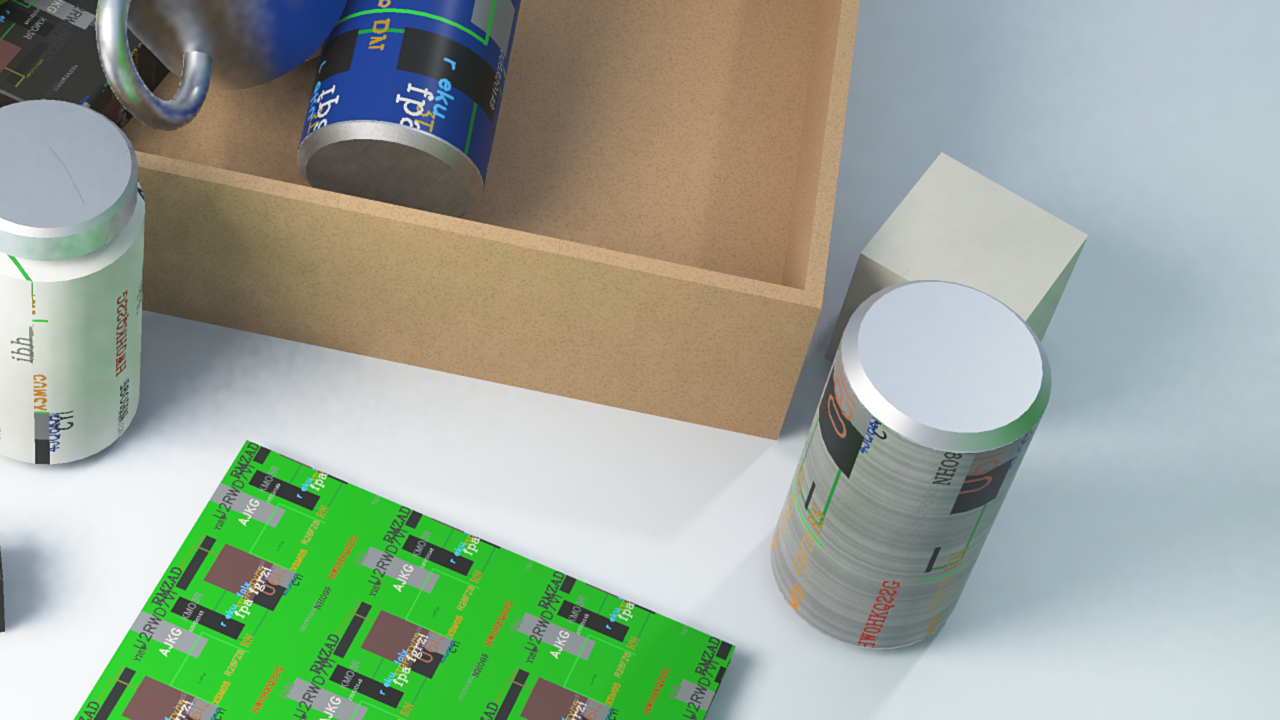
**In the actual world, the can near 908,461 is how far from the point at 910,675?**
11.1 centimetres.

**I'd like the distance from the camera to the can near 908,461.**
85.4 centimetres.

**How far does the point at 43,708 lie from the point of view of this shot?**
87.8 centimetres.

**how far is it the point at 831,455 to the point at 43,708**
25.8 centimetres.

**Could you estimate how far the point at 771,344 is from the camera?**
94.6 centimetres.

